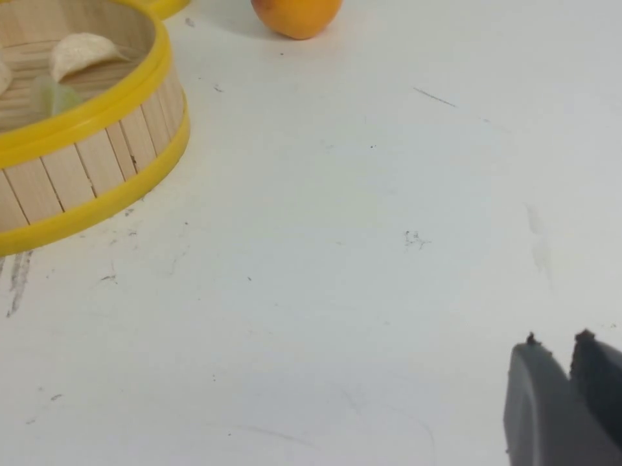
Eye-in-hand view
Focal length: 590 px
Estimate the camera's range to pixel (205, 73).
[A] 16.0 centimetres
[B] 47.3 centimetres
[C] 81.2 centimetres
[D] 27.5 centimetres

[B] 47.3 centimetres

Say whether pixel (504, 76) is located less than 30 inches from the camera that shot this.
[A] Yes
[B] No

[A] Yes

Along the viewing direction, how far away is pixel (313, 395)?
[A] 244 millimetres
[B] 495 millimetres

[A] 244 millimetres

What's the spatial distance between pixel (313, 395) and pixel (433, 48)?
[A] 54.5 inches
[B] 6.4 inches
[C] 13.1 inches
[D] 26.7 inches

[C] 13.1 inches

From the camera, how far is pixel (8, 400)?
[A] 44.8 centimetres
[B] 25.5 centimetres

[B] 25.5 centimetres

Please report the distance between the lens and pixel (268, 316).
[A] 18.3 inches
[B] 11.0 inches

[B] 11.0 inches

